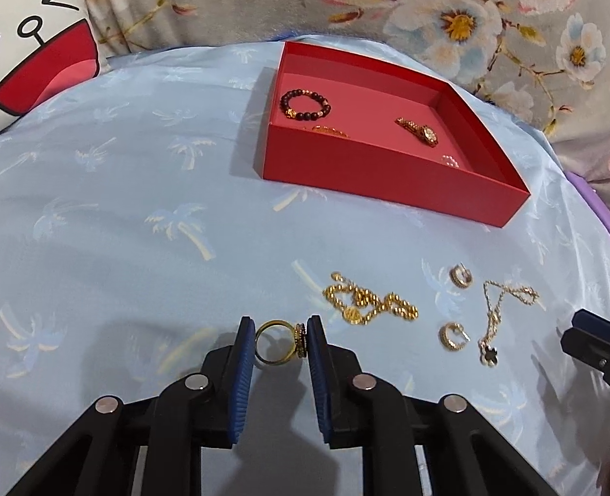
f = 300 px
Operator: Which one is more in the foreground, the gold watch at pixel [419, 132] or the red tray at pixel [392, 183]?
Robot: the red tray
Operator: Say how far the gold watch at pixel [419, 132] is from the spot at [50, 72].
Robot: 470 millimeters
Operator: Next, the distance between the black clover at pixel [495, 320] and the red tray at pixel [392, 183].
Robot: 126 millimeters
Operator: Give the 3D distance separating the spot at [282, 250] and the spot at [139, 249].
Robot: 83 millimeters
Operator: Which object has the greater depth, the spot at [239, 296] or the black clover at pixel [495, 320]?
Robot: the black clover at pixel [495, 320]
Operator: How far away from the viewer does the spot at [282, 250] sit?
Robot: 175 millimeters
